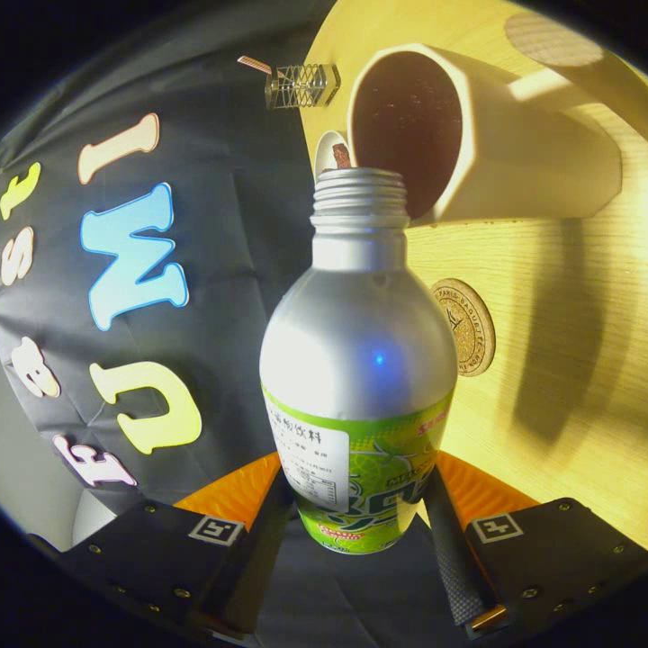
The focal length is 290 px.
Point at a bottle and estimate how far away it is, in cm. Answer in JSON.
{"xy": [358, 361], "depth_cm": 7.2}
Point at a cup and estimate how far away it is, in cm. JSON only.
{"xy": [467, 135], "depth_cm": 4.1}
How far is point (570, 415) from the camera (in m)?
0.160
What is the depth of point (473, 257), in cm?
21.6
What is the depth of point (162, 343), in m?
0.593
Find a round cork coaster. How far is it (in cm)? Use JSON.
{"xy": [472, 327], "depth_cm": 23.8}
